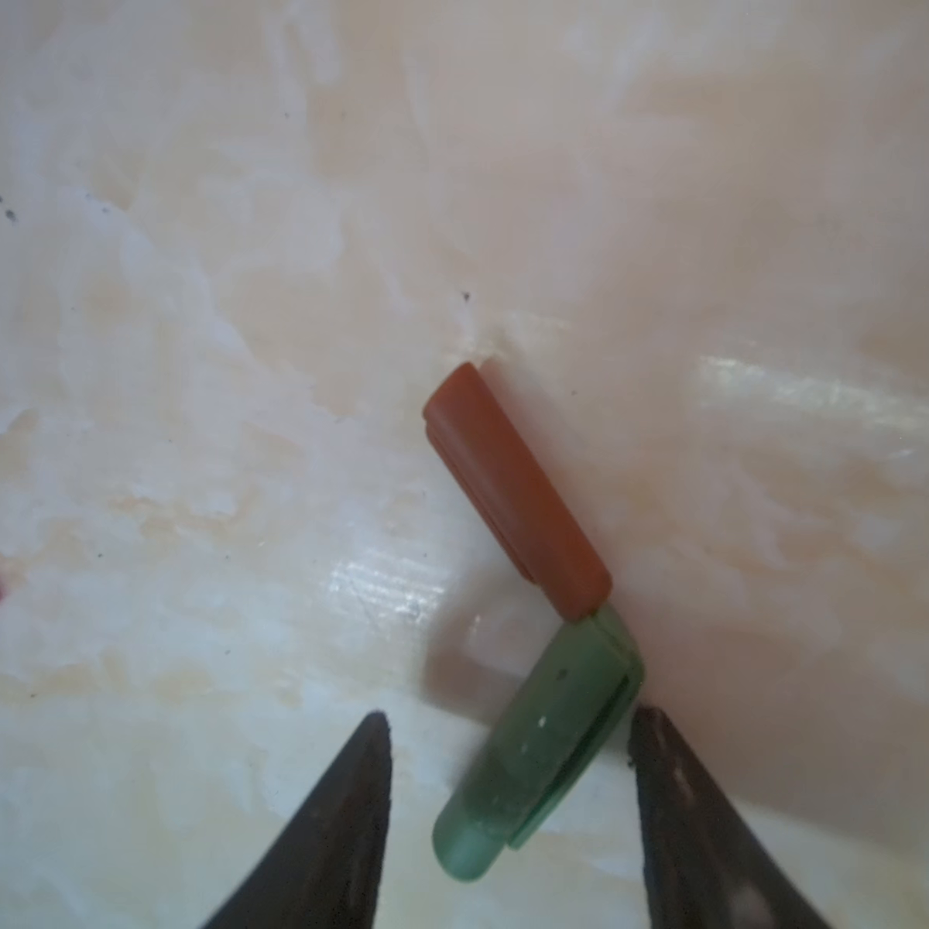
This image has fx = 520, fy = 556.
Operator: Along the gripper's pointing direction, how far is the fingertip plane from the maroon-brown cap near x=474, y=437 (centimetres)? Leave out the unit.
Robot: 1.5
